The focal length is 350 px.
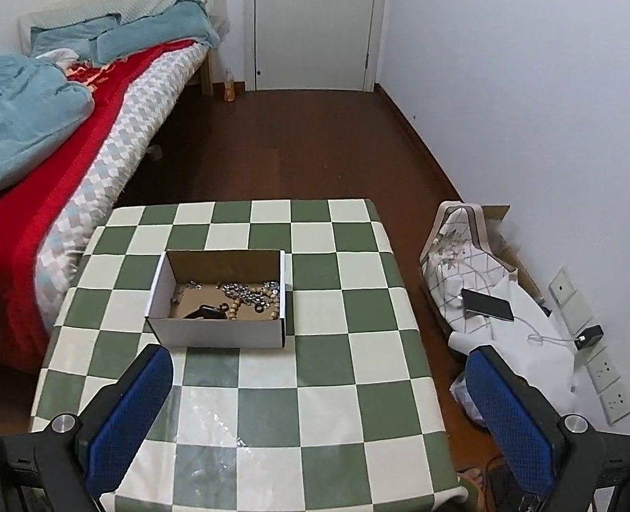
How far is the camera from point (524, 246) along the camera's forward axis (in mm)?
968

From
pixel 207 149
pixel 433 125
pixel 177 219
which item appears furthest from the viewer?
pixel 207 149

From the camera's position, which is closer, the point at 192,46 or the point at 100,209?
the point at 100,209

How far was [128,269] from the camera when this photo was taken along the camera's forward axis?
0.553m

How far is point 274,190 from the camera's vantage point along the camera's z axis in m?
1.475

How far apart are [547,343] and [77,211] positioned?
1.119 metres

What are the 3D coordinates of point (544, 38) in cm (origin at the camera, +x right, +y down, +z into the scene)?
(67.2, -63.1, 72.0)

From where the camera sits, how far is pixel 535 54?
78.5 cm

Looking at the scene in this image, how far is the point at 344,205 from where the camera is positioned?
0.703 m

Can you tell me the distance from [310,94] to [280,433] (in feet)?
7.683

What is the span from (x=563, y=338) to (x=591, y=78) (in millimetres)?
686

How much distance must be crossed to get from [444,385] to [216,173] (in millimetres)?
1282

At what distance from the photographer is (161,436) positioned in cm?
36.8

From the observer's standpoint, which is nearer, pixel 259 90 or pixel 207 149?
pixel 207 149

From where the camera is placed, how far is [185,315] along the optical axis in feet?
1.632

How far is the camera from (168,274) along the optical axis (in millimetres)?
499

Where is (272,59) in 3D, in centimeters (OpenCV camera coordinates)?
(-29.5, -136.1, 217.0)

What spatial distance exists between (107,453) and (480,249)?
1097 mm

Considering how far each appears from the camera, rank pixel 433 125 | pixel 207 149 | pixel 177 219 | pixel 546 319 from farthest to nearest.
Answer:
1. pixel 207 149
2. pixel 433 125
3. pixel 546 319
4. pixel 177 219

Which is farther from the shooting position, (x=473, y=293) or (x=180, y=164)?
(x=180, y=164)

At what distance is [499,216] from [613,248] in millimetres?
396

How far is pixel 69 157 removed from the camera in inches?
28.65

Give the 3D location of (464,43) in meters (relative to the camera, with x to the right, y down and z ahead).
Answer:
(0.614, -0.866, 1.164)
